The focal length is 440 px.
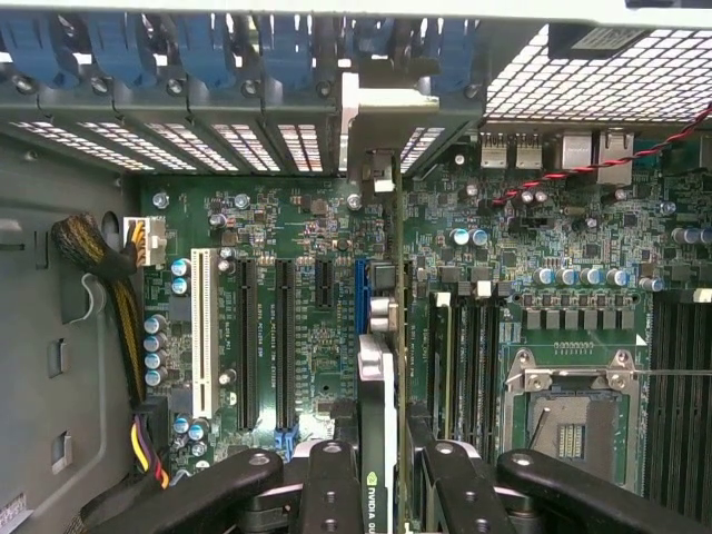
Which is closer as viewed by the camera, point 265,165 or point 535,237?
point 265,165

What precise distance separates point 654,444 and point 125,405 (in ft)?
0.943

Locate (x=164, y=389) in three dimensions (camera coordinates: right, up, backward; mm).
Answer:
(-100, -62, -229)

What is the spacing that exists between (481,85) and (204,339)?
17.1cm

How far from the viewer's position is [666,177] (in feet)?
0.776

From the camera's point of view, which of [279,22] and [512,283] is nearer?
[279,22]

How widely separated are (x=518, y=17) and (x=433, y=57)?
30 millimetres

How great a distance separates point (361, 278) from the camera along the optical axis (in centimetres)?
22.4

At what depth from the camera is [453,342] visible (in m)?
0.233

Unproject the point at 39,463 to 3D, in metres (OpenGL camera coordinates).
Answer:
(-0.117, -0.071, -0.161)

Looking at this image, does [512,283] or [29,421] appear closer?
[29,421]

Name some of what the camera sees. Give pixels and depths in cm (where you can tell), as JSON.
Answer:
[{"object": "motherboard", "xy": [290, 223], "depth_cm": 22.9}, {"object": "gpu", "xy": [378, 379]}]

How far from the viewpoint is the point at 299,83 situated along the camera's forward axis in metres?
0.116

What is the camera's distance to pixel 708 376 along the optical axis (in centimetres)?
24.0

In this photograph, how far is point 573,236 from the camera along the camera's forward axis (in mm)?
235

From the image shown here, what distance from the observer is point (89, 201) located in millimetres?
190

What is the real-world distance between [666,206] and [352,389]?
0.647 ft

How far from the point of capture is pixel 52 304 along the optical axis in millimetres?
168
